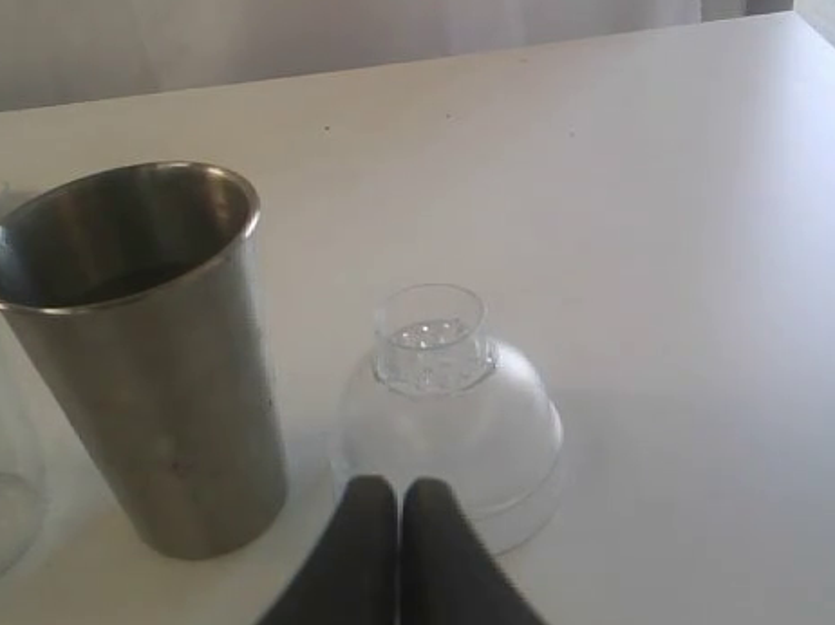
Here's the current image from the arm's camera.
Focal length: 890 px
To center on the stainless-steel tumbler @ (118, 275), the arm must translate left.
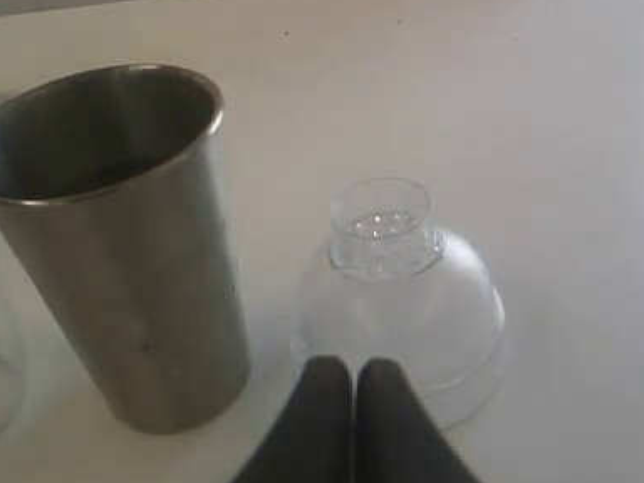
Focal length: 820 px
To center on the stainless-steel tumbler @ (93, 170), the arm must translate left.
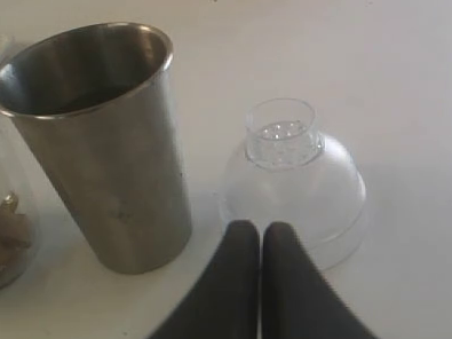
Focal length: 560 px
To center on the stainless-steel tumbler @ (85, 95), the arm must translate left.
